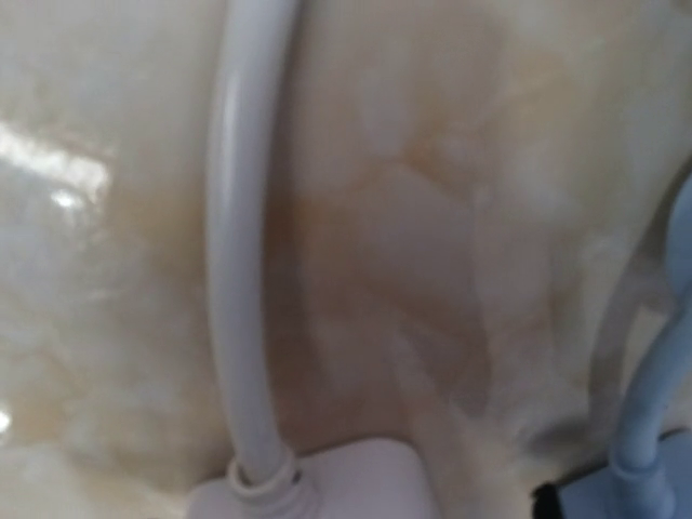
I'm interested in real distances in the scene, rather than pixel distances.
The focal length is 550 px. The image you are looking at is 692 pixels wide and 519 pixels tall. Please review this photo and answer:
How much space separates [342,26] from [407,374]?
0.058 meters

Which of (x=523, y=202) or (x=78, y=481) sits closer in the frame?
(x=523, y=202)

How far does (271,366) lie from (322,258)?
0.071ft

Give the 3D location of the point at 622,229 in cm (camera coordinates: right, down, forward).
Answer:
(4.6, -0.5, 8.4)

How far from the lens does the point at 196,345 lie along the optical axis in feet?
0.284

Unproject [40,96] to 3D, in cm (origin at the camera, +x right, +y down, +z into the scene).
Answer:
(-3.9, -2.1, 6.5)

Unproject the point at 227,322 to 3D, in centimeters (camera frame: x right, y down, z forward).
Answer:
(-1.6, 0.9, 7.5)

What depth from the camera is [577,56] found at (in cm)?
6.9

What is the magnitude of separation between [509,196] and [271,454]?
0.055 m

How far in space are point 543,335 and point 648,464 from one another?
34 millimetres

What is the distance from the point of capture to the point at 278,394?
9.3cm

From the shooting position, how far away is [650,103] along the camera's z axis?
7.4cm

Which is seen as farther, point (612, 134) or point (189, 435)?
point (189, 435)

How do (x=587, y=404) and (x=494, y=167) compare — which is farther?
(x=587, y=404)

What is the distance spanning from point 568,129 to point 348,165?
0.032 m

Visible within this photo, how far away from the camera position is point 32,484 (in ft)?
0.329

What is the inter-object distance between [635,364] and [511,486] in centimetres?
3.8

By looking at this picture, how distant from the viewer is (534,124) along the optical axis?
7.4 cm

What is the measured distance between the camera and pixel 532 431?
105 mm

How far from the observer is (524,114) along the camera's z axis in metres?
0.073

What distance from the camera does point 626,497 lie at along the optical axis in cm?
9.7
